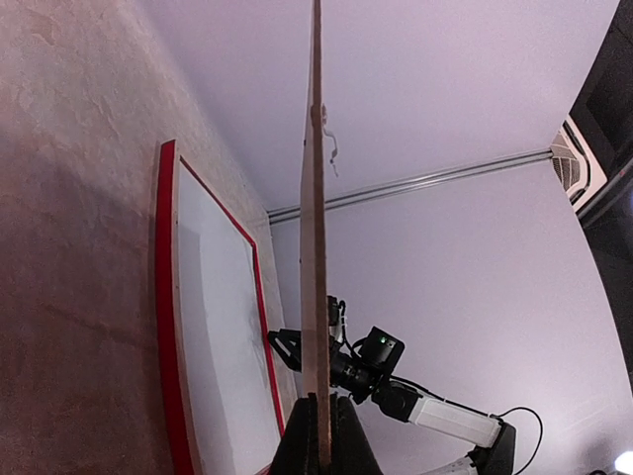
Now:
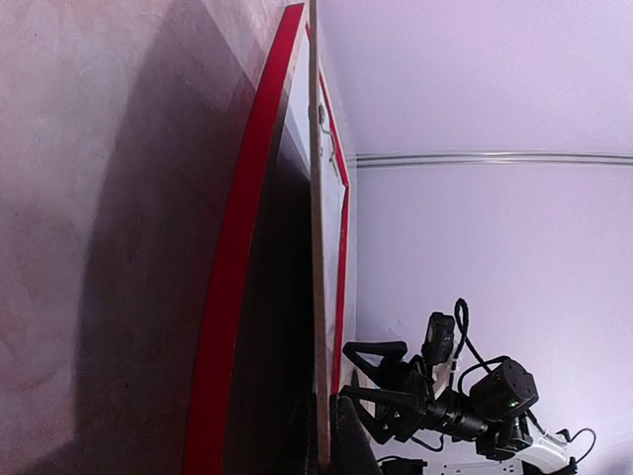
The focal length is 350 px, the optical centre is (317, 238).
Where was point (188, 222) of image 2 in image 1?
[59, 338]
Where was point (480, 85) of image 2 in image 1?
[367, 125]
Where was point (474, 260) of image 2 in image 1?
[398, 290]
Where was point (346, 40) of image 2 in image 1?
[227, 112]
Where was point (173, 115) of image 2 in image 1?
[32, 265]
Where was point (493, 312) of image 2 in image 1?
[426, 335]
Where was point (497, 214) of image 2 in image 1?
[415, 240]
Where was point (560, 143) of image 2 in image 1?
[466, 158]
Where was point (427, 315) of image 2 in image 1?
hidden
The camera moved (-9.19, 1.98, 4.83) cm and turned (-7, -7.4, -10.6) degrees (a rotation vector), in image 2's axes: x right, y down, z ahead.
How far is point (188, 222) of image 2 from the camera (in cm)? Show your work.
In image 1: (59, 338)
Lens distortion: too large to triangulate
Estimated depth ≈ 15.9 cm
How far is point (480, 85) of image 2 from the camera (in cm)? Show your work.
In image 1: (367, 125)
Lens distortion: too large to triangulate
Estimated depth ≈ 64.9 cm
